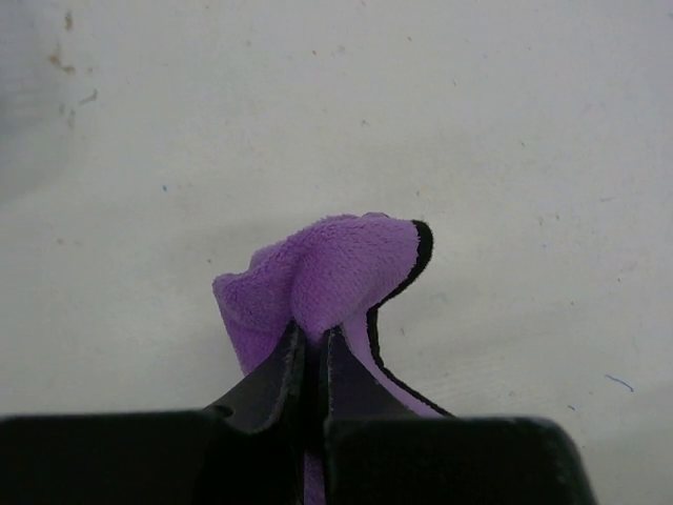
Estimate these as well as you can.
- Is the spot at pixel <644, 190> nearer the camera than the purple towel at <338, 278>, or is it the reverse?
- The purple towel at <338, 278>
- Of the spot at pixel <495, 403> and the spot at pixel <648, 86>, which sits deeper in the scene?
- The spot at pixel <648, 86>
- The purple towel at <338, 278> from the spot at pixel <633, 441>, distance in millimeters?
- 301 mm
- closer one? the spot at pixel <324, 251> / the spot at pixel <60, 262>
- The spot at pixel <324, 251>
